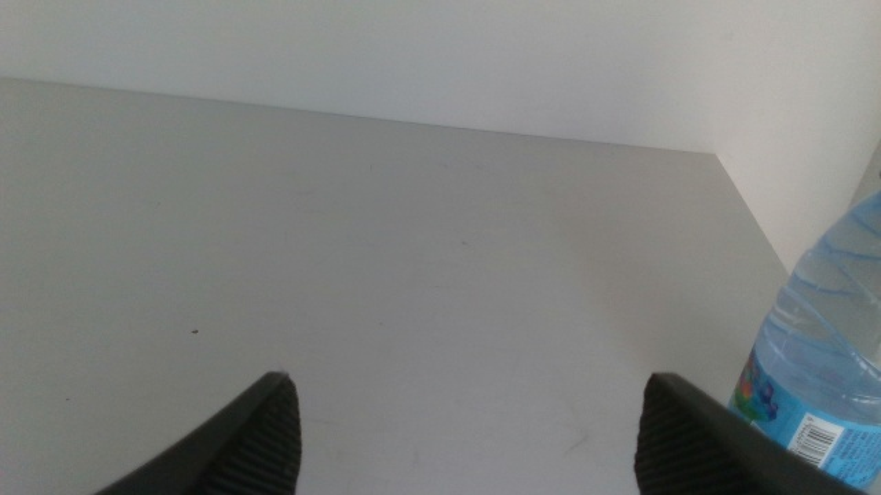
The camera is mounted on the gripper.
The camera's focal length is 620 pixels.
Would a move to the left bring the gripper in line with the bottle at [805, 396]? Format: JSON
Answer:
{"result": false}
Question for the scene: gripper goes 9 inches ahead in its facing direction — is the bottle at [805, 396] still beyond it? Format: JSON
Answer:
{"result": false}
